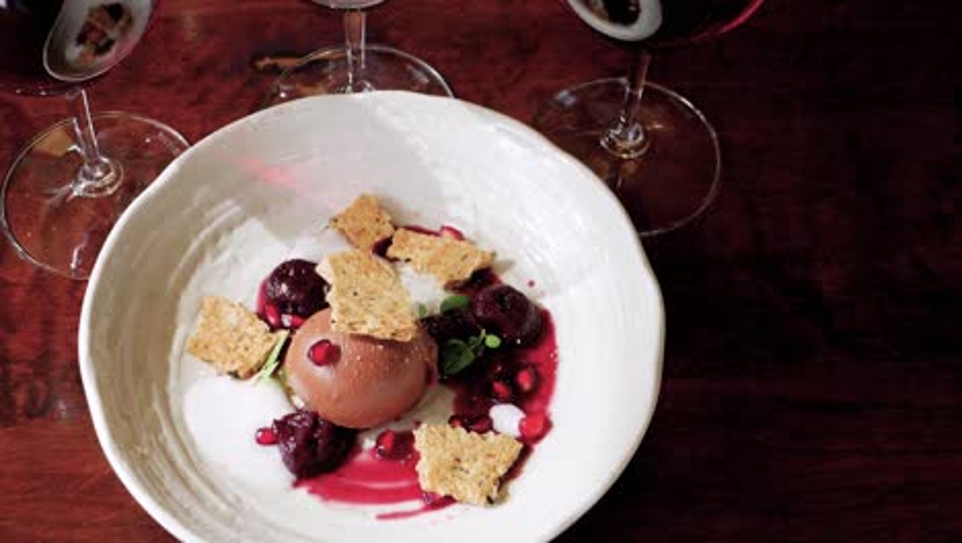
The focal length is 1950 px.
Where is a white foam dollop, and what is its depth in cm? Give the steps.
Pixel: (237, 426)
Edges: (206, 379), (278, 488)
Size in the image = √((278 - 206)² + (488 - 379)²) = 131 px
Physical size ≈ 5.0 cm
Depth = focal length · physical size / size in the image = 1950 · 5.0 / 131 = 74.4 cm
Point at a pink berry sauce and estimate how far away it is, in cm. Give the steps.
Pixel: (469, 410)
Edges: (294, 484), (556, 358)
Size in the image = √((556 - 294)² + (484 - 358)²) = 291 px
Physical size ≈ 11.3 cm
Depth = focal length · physical size / size in the image = 1950 · 11.3 / 291 = 75.7 cm
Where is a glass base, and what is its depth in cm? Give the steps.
Pixel: (658, 163)
Edges: (556, 95), (712, 198)
Size in the image = √((712 - 556)² + (198 - 95)²) = 187 px
Physical size ≈ 8.3 cm
Depth = focal length · physical size / size in the image = 1950 · 8.3 / 187 = 86.6 cm
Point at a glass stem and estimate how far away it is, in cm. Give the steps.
Pixel: (630, 112)
Edges: (621, 157), (642, 50)
Size in the image = √((642 - 621)² + (157 - 50)²) = 109 px
Physical size ≈ 4.8 cm
Depth = focal length · physical size / size in the image = 1950 · 4.8 / 109 = 85.9 cm
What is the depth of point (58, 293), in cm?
80.1
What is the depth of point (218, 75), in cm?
86.7
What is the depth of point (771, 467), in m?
0.773
